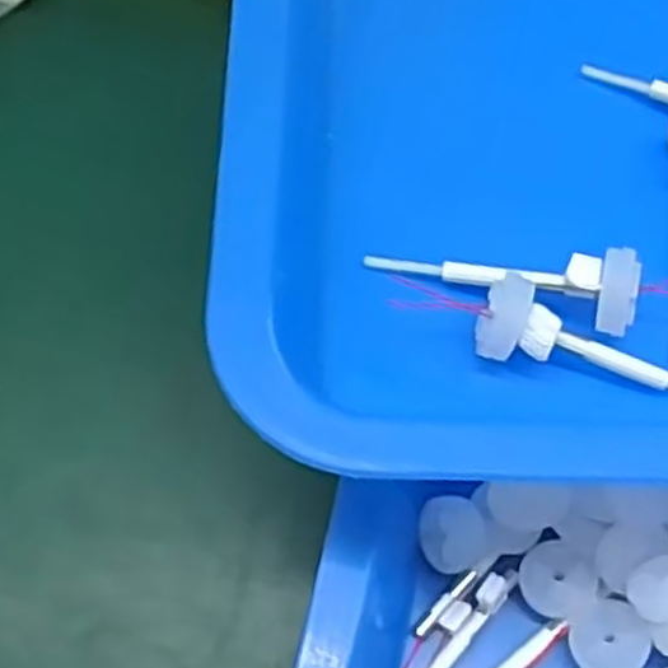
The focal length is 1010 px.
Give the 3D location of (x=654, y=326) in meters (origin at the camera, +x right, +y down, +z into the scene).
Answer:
(0.080, -0.002, 0.248)

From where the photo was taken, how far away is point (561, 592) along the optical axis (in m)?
0.260

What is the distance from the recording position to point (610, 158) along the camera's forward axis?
277 millimetres

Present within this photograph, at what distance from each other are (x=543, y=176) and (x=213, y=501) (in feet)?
0.426

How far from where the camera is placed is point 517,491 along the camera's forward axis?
0.853 ft

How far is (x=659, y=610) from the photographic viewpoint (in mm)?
241

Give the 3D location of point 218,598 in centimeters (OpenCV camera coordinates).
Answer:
(-3.2, 7.4, 27.8)

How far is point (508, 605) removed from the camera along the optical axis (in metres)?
0.267

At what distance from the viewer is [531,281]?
0.238m

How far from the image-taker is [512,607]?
10.48 inches

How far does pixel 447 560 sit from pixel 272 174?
0.109m

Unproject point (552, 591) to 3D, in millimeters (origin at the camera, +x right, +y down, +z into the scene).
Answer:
(59, 69, 261)

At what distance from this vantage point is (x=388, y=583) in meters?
0.269

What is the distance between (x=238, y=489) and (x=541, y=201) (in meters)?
0.117

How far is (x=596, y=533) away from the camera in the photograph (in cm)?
25.7
